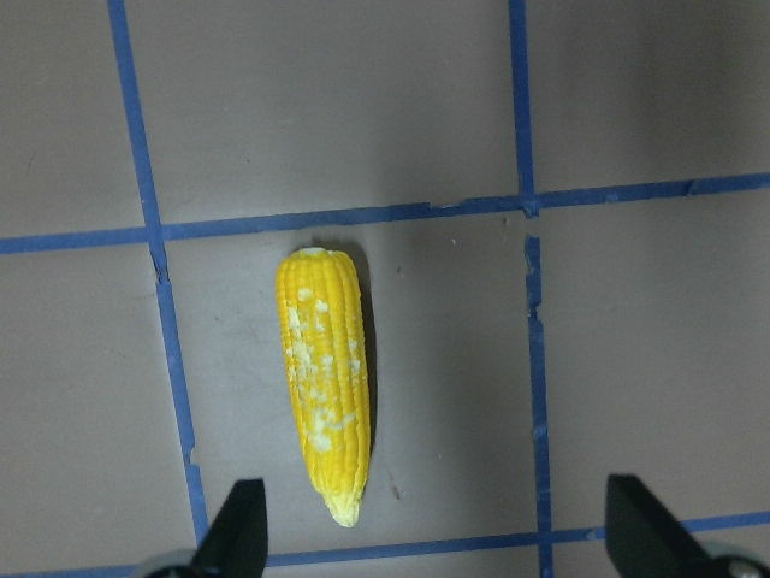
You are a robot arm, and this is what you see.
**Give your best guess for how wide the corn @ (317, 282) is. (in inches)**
1.8 inches.

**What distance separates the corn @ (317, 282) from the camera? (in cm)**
30.8 centimeters.

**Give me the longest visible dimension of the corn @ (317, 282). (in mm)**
170 millimeters.

